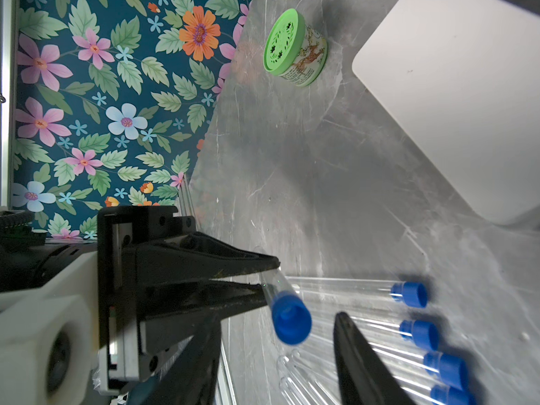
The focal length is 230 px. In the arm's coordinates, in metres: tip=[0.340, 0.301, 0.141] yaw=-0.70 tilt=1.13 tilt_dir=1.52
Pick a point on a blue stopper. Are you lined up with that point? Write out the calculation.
Blue stopper: pixel (290, 314)
Spot straight below the gripper: (411, 309)
Offset right in the picture ≈ 0.009 m (as if seen from straight overhead; perspective puts the point's pixel left of the landing spot)
Offset up in the picture ≈ 0.005 m (as if seen from straight overhead; perspective puts the point's pixel below the landing spot)
Picture right, in the arm's axes = (cos(yaw), sin(yaw)) = (cos(-0.70), sin(-0.70)) = (0.765, -0.644)
Picture up, in the arm's axes = (-sin(yaw), cos(yaw)) = (0.644, 0.765)
Move = offset right × picture right + offset up × picture up = 0.009 × (0.765, -0.644) + 0.005 × (0.644, 0.765) = (0.010, -0.002) m
New position = tip + move = (0.340, 0.301) + (0.010, -0.002) = (0.350, 0.299) m
Length of the move = √(0.010² + (-0.002)²) = 0.010 m
Lined up (within 0.02 m)? 0.010 < 0.02, so yes
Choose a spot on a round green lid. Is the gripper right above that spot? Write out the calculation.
Round green lid: pixel (281, 49)
Spot straight below the gripper: (411, 309)
Offset right in the picture ≈ -0.071 m
Offset up in the picture ≈ 0.255 m
Picture right, in the arm's axes = (cos(yaw), sin(yaw)) = (cos(-0.70), sin(-0.70)) = (0.765, -0.644)
Picture up, in the arm's axes = (-sin(yaw), cos(yaw)) = (0.644, 0.765)
Move = offset right × picture right + offset up × picture up = -0.071 × (0.765, -0.644) + 0.255 × (0.644, 0.765) = (0.110, 0.241) m
New position = tip + move = (0.340, 0.301) + (0.110, 0.241) = (0.450, 0.542) m
Length of the move = √(0.110² + 0.241²) = 0.265 m
Lined up (within 0.02 m)? 0.265 ≥ 0.02, so no
